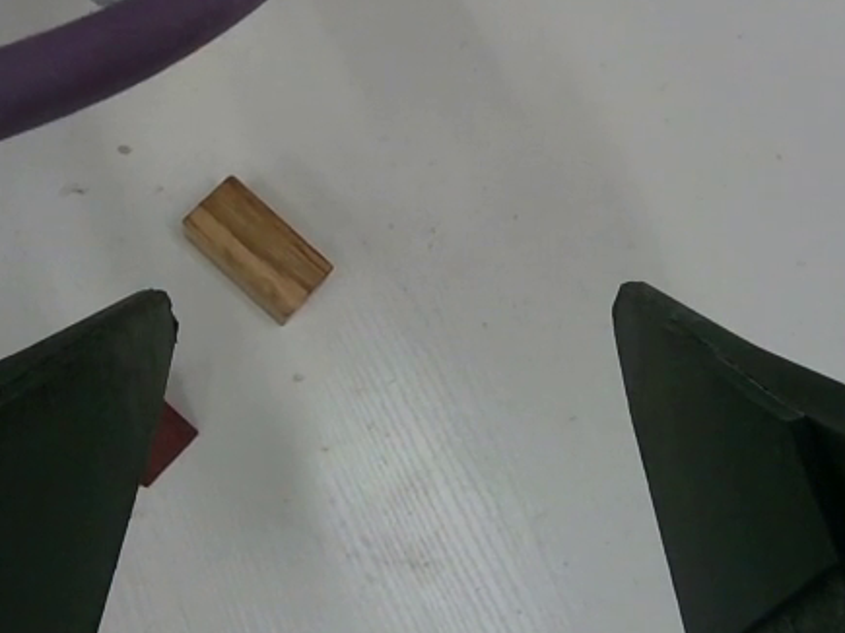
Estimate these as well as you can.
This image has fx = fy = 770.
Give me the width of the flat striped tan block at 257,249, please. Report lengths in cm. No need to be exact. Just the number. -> 3
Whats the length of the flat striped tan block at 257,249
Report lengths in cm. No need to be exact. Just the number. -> 6
